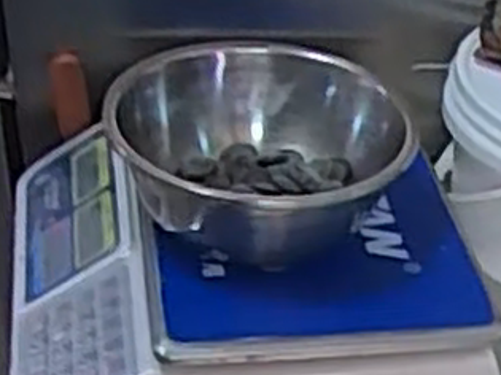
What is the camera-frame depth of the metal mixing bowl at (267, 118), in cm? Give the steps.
Edge pixels: (107, 137), (418, 139)
Physical size parallel to the image plane ≈ 21.6 cm
Size in pixels = √((418 - 107)² + (139 - 137)²) = 311 px
Focal length ≈ 1140 px
Distance = focal length × physical size / size in pixels = 1140 × 21.6 / 311 = 79.2 cm
